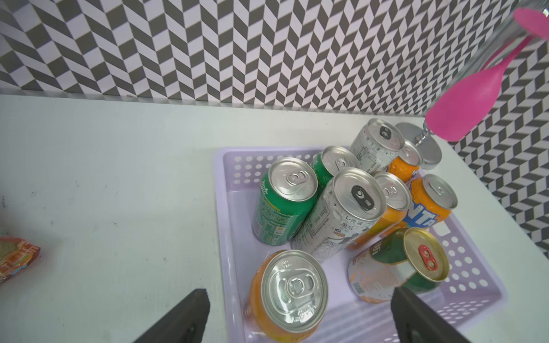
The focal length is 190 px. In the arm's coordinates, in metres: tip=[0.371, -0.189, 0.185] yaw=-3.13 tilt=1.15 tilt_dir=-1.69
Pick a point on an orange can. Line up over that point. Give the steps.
Orange can: at (288, 288)
Where the gripper would land: (268, 310)
Error right in the picture ≈ 0.013 m
Error up in the picture ≈ 0.014 m
Picture right, in the arm's axes = (cos(yaw), sin(yaw)) = (cos(-3.13), sin(-3.13)) = (-1.000, -0.012)
Picture up, in the arm's axes = (-sin(yaw), cos(yaw)) = (0.012, -1.000)
Move = error right × picture right + error up × picture up = 0.013 × (-1.000, -0.012) + 0.014 × (0.012, -1.000) = (-0.013, -0.014) m
Target = tip + move = (0.371, -0.189) + (-0.013, -0.014) = (0.358, -0.203) m
Length of the move = √((-0.013)² + (-0.014)²) = 0.019 m
Lined up before the move (within 0.02 m)? 0.019 < 0.02, so yes
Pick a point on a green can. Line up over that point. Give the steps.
Green can: at (286, 201)
Where the gripper would land: (268, 310)
Error right in the picture ≈ 0.012 m
Error up in the picture ≈ 0.088 m
Picture right, in the arm's axes = (cos(yaw), sin(yaw)) = (cos(-3.13), sin(-3.13)) = (-1.000, -0.012)
Picture up, in the arm's axes = (-sin(yaw), cos(yaw)) = (0.012, -1.000)
Move = error right × picture right + error up × picture up = 0.012 × (-1.000, -0.012) + 0.088 × (0.012, -1.000) = (-0.011, -0.088) m
Target = tip + move = (0.371, -0.189) + (-0.011, -0.088) = (0.360, -0.277) m
Length of the move = √((-0.011)² + (-0.088)²) = 0.089 m
Lined up before the move (within 0.02 m)? 0.089 ≥ 0.02, so no
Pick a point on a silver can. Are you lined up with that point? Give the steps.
Silver can: at (349, 207)
Where the gripper would land: (268, 310)
Error right in the picture ≈ 0.064 m
Error up in the picture ≈ 0.074 m
Picture right, in the arm's axes = (cos(yaw), sin(yaw)) = (cos(-3.13), sin(-3.13)) = (-1.000, -0.012)
Picture up, in the arm's axes = (-sin(yaw), cos(yaw)) = (0.012, -1.000)
Move = error right × picture right + error up × picture up = 0.064 × (-1.000, -0.012) + 0.074 × (0.012, -1.000) = (-0.063, -0.075) m
Target = tip + move = (0.371, -0.189) + (-0.063, -0.075) = (0.308, -0.264) m
Length of the move = √((-0.063)² + (-0.075)²) = 0.098 m
Lined up (within 0.02 m)? 0.098 ≥ 0.02, so no
